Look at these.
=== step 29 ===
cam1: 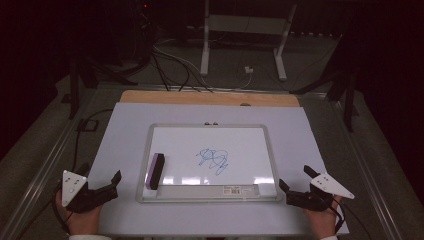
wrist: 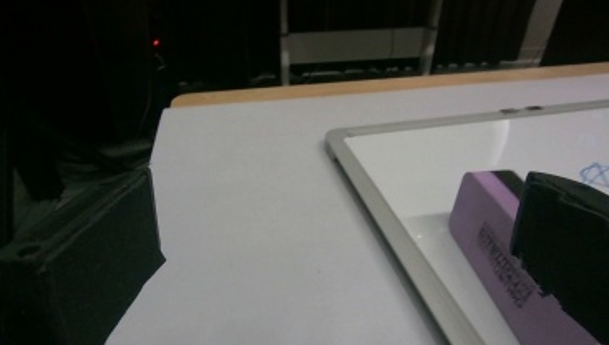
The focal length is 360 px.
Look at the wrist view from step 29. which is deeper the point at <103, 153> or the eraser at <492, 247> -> the point at <103, 153>
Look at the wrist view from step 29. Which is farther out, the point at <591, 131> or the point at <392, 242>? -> the point at <591, 131>
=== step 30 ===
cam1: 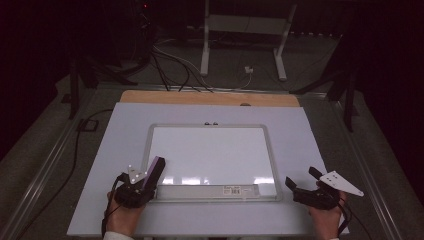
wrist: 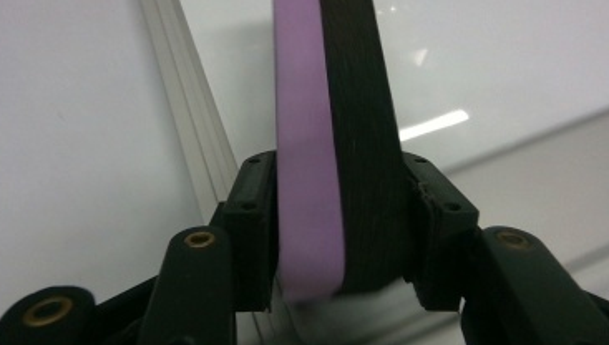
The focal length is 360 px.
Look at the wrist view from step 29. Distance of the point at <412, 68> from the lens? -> 200.6cm
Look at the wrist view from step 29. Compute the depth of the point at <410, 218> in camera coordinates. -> 26.1cm
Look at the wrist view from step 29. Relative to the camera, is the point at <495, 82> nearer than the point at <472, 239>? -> no
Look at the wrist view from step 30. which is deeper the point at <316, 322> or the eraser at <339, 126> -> the point at <316, 322>
